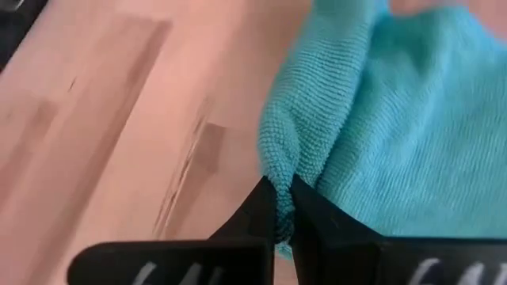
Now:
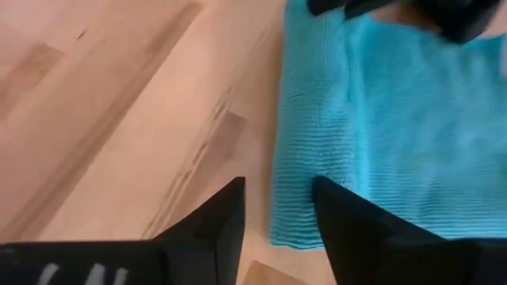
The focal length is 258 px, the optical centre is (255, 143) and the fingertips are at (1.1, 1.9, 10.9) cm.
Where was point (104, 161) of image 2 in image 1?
[102, 197]
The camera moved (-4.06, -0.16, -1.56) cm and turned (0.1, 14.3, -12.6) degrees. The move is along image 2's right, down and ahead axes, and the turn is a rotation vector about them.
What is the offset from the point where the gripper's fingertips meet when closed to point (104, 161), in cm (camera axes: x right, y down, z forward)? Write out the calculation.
Match in image 1: (102, 197)
Lens distortion: small
Corrected for the turn = (102, 197) rotated by (-0.1, -14.3, 12.6) degrees = (-13, 159)
Disparity in x = -13 - 104 = -117 px
Pixels from centre = -13 - 255 = -268 px
Depth = (focal length * move right - pixels from centre * move ahead) / disparity = (258 * (-4.06) - (-268) * (-1.56)) / (-117) = (-1047.48 - 418.08) / (-117) = -1465.56 / (-117) = 12.5 cm
Right of the camera = (x - centre x) * depth / focal length = (104 - 255) * 12.5 / 258 = -7.3 cm
Down from the camera = (y - centre y) * depth / focal length = (161 - 143) * 12.5 / 258 = 0.9 cm
Offset = (right, down, depth) - fingertips = (-7.3, 0.9, 12.5) - (1.1, 1.9, 10.9) = (-8.4, -1.0, 1.6) cm
Is that point where the fingertips would close? no
